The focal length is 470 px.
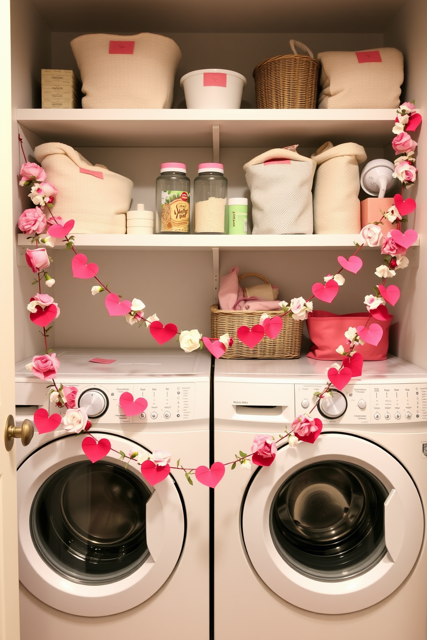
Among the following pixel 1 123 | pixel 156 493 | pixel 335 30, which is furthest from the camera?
pixel 335 30

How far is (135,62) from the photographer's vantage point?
5.25ft

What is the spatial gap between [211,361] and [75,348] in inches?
25.1

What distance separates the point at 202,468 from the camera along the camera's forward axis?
1.34 meters

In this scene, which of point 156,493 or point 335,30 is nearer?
point 156,493

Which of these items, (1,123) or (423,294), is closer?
(1,123)

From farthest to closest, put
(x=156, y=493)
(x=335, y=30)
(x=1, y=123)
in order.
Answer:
1. (x=335, y=30)
2. (x=156, y=493)
3. (x=1, y=123)

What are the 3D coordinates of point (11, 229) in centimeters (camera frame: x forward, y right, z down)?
(107, -46, -20)

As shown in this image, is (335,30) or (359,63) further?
(335,30)

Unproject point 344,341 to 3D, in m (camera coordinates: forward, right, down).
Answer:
(1.71, 0.48, 0.08)

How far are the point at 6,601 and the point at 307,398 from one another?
0.93 meters

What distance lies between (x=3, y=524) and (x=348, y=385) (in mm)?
992

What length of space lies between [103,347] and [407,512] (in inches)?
51.0

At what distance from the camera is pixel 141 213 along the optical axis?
5.49ft

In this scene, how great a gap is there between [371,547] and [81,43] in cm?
193

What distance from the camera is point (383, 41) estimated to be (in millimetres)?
1934

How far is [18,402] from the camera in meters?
1.43

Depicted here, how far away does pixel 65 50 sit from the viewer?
6.37 ft

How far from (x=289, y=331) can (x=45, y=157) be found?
1048 mm

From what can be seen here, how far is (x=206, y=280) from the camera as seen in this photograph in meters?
1.99

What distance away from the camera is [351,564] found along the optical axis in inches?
58.9

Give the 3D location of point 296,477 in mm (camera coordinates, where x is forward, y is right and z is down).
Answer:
(1495, 264, 498)

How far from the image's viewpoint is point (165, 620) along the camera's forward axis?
4.79 feet
